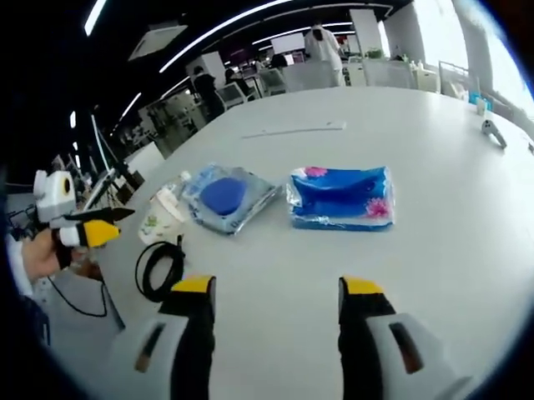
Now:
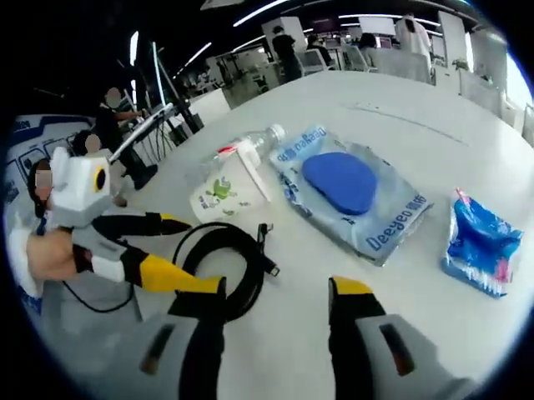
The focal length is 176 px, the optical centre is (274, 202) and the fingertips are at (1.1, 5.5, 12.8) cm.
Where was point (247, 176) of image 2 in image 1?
[165, 211]
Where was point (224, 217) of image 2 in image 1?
[158, 238]
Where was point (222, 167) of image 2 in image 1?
[150, 209]
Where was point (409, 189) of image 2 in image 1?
[265, 185]
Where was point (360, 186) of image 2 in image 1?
[232, 194]
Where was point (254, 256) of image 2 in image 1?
[177, 254]
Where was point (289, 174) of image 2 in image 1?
[193, 202]
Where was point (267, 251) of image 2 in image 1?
[183, 249]
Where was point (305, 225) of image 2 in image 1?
[202, 228]
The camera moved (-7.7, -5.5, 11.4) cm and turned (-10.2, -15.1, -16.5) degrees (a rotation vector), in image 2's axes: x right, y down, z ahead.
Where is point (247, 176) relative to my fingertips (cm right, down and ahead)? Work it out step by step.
In image 1: (165, 211)
Lens distortion: too large to triangulate
Depth by eye ~ 17.4 cm
Right of the camera = (x - centre x) * depth / focal length = (247 - 274) * 17.4 / 176 = -2.7 cm
Down from the camera = (y - centre y) * depth / focal length = (176 - 202) * 17.4 / 176 = -2.6 cm
From the fingertips = (right, down, depth) - fingertips = (-2.7, -2.6, 17.4) - (1.1, 5.5, 12.8) = (-3.8, -8.1, 4.6) cm
If I closed now, would that point be between the fingertips? no
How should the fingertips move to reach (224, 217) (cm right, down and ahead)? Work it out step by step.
In image 1: (158, 238)
Lens distortion: significant, but it mostly cancels in the depth
With the camera's turn undone = (158, 238) rotated by (10.2, 15.1, 16.5) degrees = (215, 180)
Parallax in y = 180 - 217 = -37 px
Pixels from centre = 180 - 202 = -22 px
Depth = (focal length * move down - pixels from centre * move ahead) / parallax = (176 * (-5.5) - (-22) * 11.4) / (-37) = (-968 - (-250.8)) / (-37) = -717.2 / (-37) = 19.4 cm
Right of the camera = (x - centre x) * depth / focal length = (224 - 274) * 19.4 / 176 = -5.5 cm
Down from the camera = (y - centre y) * depth / focal length = (217 - 202) * 19.4 / 176 = 1.7 cm
From the fingertips = (right, down, depth) - fingertips = (-5.5, 1.7, 19.4) - (1.1, 5.5, 12.8) = (-6.6, -3.8, 6.6) cm
If I closed now, would that point be between the fingertips? no
